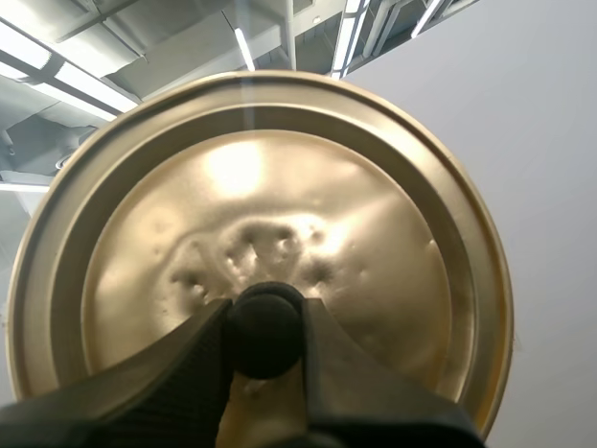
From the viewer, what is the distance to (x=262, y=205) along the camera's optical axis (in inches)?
5.28

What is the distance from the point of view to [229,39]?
3.050 m

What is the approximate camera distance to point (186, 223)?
13.3cm

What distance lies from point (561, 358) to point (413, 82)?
1.249 feet

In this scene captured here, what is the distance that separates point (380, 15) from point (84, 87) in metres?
2.554

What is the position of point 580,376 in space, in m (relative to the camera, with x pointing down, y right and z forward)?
(0.175, 0.323, 0.417)

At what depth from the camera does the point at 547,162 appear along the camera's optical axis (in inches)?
17.20

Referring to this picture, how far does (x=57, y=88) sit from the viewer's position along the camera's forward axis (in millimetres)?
1866

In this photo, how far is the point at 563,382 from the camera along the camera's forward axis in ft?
1.370

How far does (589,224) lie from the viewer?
16.39 inches

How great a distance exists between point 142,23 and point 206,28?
488 millimetres

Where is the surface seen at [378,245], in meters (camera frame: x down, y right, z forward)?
(0.008, 0.029, 0.135)

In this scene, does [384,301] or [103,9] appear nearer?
[384,301]

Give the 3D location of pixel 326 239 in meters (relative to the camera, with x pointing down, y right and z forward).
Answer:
(0.005, 0.010, 0.135)

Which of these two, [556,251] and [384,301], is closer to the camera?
[384,301]

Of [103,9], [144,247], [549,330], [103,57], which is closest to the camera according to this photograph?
[144,247]

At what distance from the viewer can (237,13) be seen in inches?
111.20

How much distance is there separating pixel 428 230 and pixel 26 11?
294.5 centimetres

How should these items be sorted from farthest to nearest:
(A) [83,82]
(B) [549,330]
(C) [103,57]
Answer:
(C) [103,57], (A) [83,82], (B) [549,330]

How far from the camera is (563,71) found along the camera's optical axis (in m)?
0.445

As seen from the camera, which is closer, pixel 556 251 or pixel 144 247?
pixel 144 247

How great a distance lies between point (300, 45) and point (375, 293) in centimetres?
416.9

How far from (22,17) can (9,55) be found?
1.050 m
